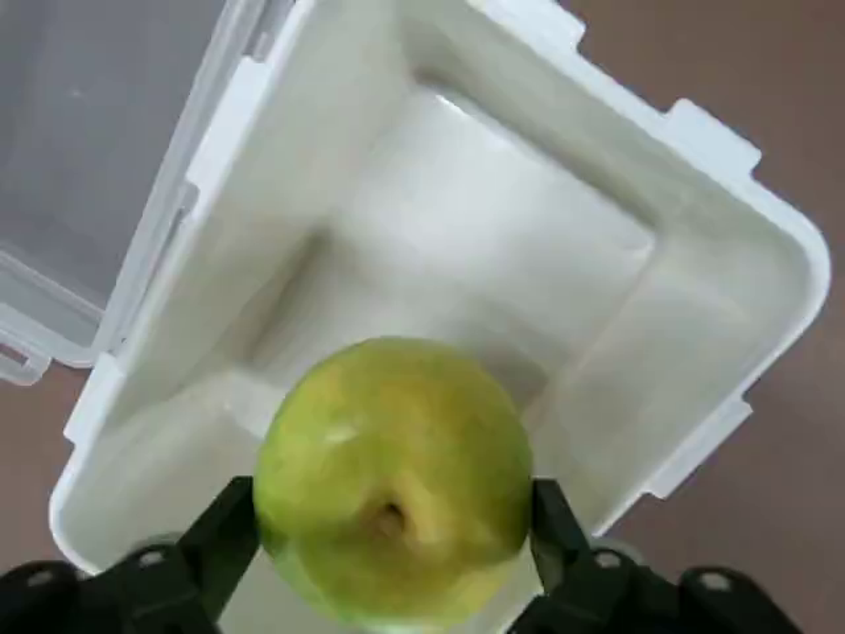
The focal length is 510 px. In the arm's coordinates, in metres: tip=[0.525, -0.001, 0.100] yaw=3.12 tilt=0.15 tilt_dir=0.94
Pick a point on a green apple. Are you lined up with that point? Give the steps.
Green apple: pixel (391, 478)
Where the gripper would land: (397, 490)
Error right in the image ≈ 0.005 m
Error up in the image ≈ 0.023 m
Image right, in the arm's axes = (cos(yaw), sin(yaw)) = (cos(3.12), sin(3.12)) = (-1.000, 0.022)
Image up, in the arm's axes = (-sin(yaw), cos(yaw)) = (-0.022, -1.000)
Move = error right × image right + error up × image up = 0.005 × (-1.000, 0.022) + 0.023 × (-0.022, -1.000) = (-0.006, -0.023) m
Goal = tip + move = (0.525, -0.001) + (-0.006, -0.023) = (0.519, -0.024) m
Distance to move = √((-0.006)² + (-0.023)²) = 0.024 m
Lined up (within 0.02 m)? 0.024 ≥ 0.02, so no
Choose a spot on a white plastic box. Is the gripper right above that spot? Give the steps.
White plastic box: pixel (738, 266)
Where the gripper would land: (397, 490)
Error right in the image ≈ 0.101 m
Error up in the image ≈ 0.066 m
Image right, in the arm's axes = (cos(yaw), sin(yaw)) = (cos(3.12), sin(3.12)) = (-1.000, 0.022)
Image up, in the arm's axes = (-sin(yaw), cos(yaw)) = (-0.022, -1.000)
Move = error right × image right + error up × image up = 0.101 × (-1.000, 0.022) + 0.066 × (-0.022, -1.000) = (-0.102, -0.064) m
Goal = tip + move = (0.525, -0.001) + (-0.102, -0.064) = (0.423, -0.065) m
Distance to move = √((-0.102)² + (-0.064)²) = 0.120 m
Lined up (within 0.02 m)? 0.120 ≥ 0.02, so no
